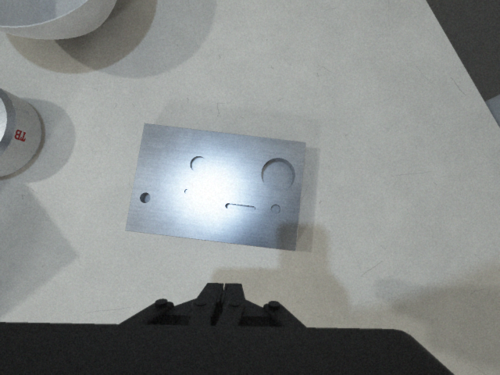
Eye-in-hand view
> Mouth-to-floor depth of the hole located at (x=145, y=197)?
9 mm
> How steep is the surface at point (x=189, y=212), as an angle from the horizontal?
0°
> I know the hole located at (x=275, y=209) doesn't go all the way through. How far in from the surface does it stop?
6 mm
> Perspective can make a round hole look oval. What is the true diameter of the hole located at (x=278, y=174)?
32 mm
